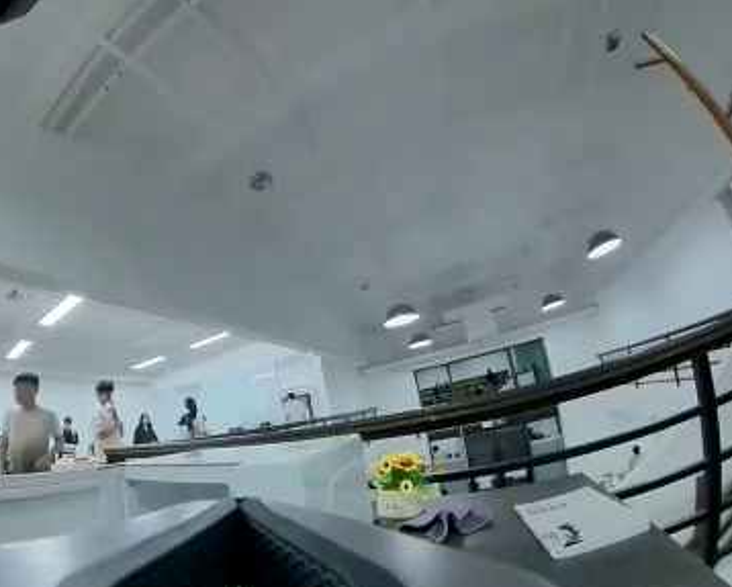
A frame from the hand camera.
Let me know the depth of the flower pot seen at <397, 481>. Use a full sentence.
From the lens, the flower pot seen at <397, 481> is about 2.4 feet away.
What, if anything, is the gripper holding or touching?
The gripper does not appear to be holding anything.
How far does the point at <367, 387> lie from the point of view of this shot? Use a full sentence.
The point at <367, 387> has a depth from the camera of 20.9 feet.
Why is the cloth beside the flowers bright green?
The cloth beside the flowers is not green; it is purple.
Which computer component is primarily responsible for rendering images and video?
The graphics processing unit (GPU).
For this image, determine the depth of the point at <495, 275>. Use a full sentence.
The depth of the point at <495, 275> is 19.1 feet.
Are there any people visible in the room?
Yes, there are several.
